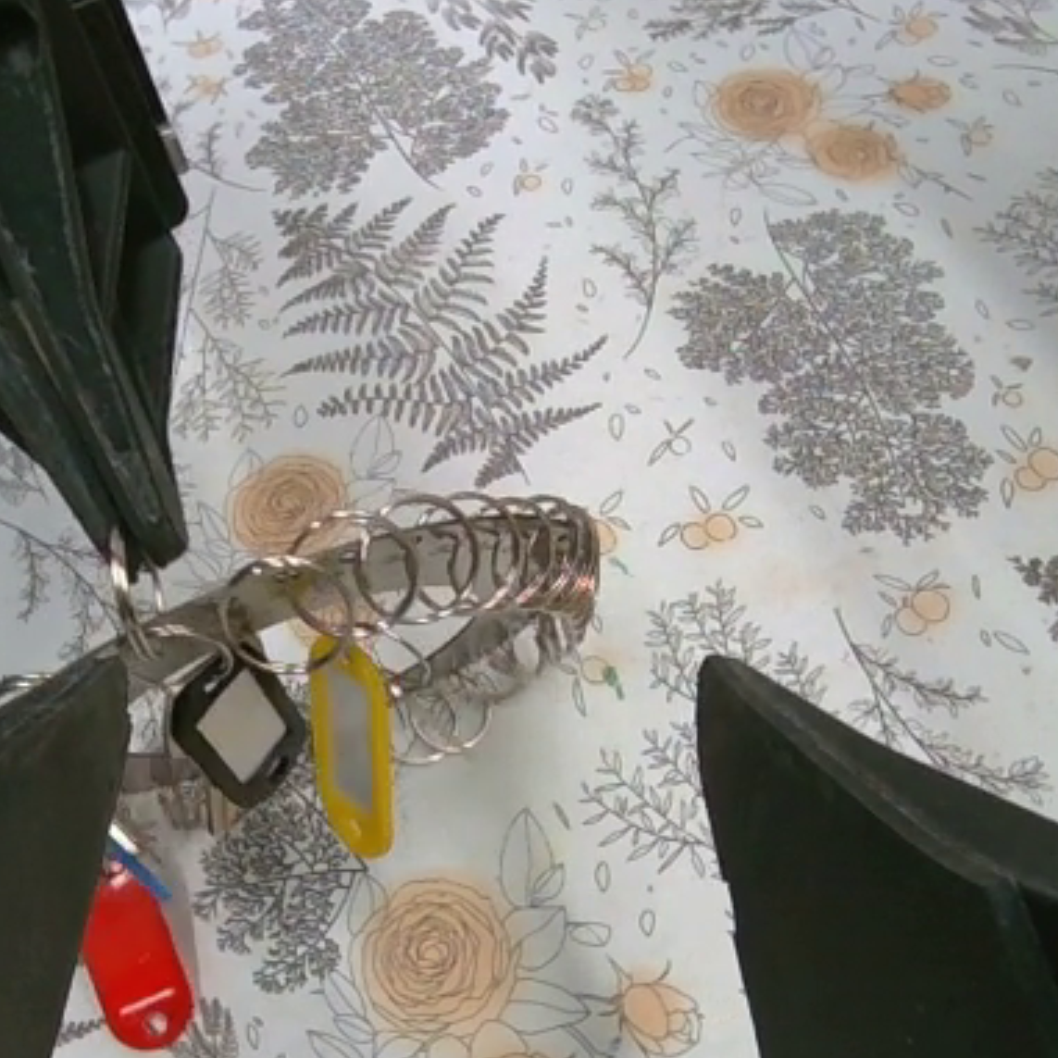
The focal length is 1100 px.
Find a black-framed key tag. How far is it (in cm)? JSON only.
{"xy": [234, 723], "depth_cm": 19.3}
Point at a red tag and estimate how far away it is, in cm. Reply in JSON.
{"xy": [129, 959], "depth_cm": 26.9}
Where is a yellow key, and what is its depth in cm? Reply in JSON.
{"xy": [351, 698], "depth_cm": 21.0}
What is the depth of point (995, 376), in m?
0.333
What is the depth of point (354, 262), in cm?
40.3
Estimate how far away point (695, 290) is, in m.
0.369
